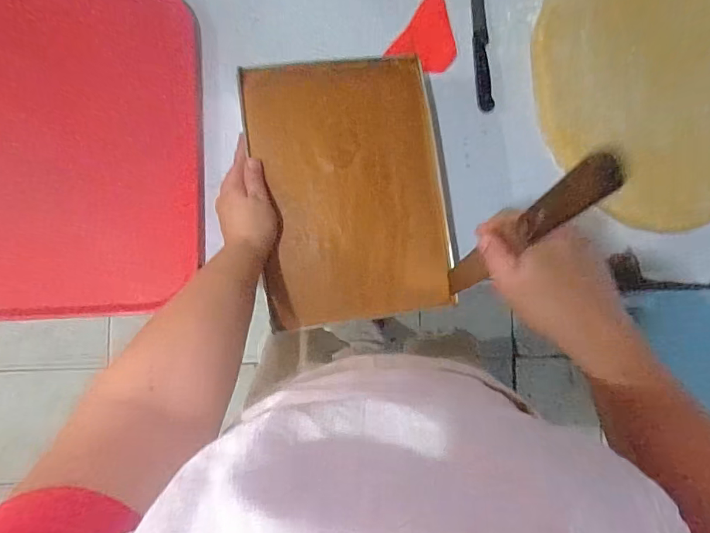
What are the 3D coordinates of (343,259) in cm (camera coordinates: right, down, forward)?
(-1.5, -0.9, 55.0)

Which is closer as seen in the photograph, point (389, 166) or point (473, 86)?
point (389, 166)

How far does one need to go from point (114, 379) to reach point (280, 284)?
25.1 centimetres

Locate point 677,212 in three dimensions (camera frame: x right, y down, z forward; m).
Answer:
(0.511, -0.085, 0.698)

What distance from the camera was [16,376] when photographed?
50.76 inches

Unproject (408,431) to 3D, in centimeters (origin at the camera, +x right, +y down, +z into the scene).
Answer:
(2.7, 8.2, 22.1)

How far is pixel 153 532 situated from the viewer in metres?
0.171

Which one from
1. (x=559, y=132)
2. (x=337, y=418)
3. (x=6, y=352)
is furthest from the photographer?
(x=6, y=352)

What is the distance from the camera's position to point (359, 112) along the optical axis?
55.6cm

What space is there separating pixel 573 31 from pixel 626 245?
13.43 inches

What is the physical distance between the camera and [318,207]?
1.784 ft

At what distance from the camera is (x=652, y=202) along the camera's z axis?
2.271 ft

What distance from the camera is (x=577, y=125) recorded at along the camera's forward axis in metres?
0.665

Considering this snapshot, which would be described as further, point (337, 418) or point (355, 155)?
point (355, 155)

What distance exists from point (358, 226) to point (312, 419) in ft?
1.181

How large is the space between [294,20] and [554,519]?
27.18 inches

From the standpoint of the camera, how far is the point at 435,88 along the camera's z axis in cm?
66.8

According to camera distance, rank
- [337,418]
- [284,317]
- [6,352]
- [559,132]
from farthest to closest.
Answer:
[6,352], [559,132], [284,317], [337,418]

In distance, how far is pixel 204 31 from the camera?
0.625 metres

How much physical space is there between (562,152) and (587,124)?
0.054 meters

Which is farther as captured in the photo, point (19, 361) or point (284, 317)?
point (19, 361)

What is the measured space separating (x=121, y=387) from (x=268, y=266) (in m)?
0.256

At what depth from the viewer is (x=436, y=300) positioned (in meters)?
0.569
